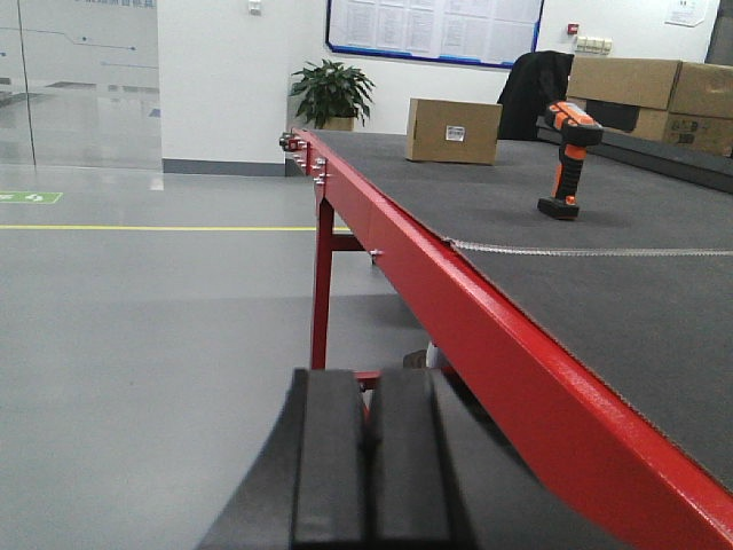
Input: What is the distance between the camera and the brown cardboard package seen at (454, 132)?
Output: 108.2 cm, roughly.
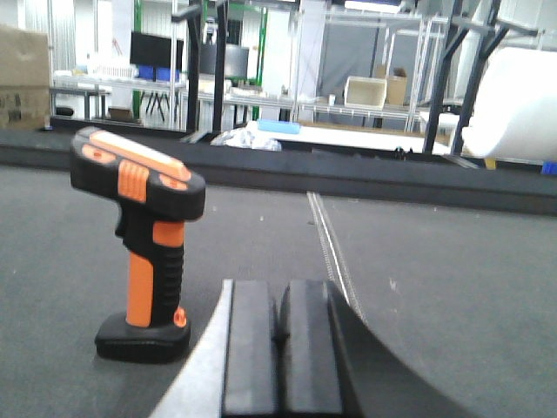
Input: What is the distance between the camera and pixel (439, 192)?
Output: 95.7 cm, roughly.
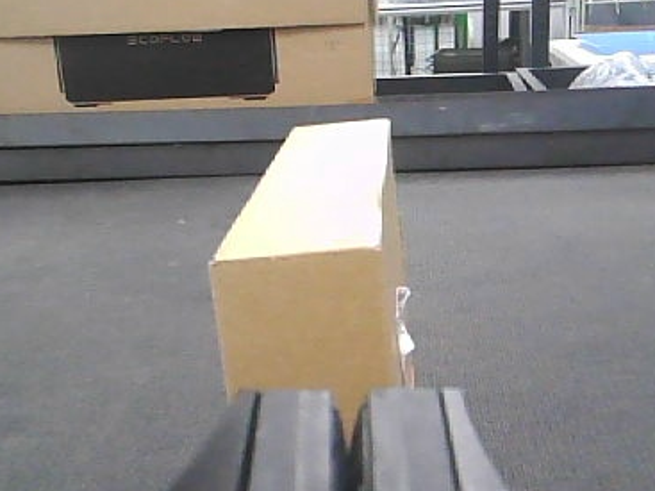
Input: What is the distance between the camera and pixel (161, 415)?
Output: 49.8 cm, roughly.
